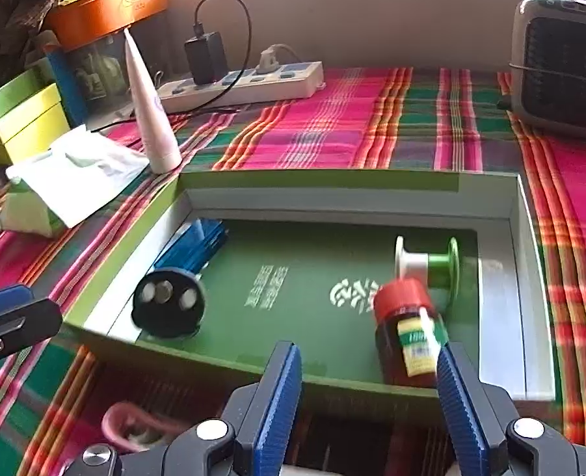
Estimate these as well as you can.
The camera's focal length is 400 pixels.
- lens-to-spot at [240, 369] distance: 0.15m
- closest between the spot at [239, 115] and the spot at [383, 303]: the spot at [383, 303]
- lens-to-spot at [126, 97] distance: 0.64m
